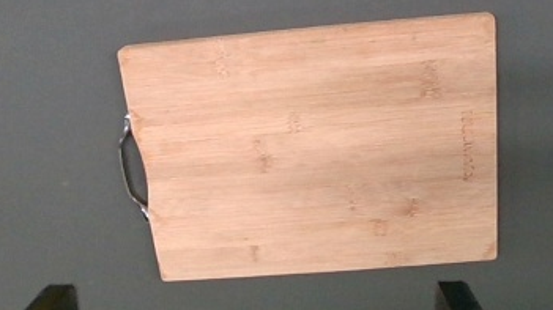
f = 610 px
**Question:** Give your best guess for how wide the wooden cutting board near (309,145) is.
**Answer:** approximately 0.325 m

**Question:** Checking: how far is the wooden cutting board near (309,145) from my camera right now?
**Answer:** approximately 0.559 m

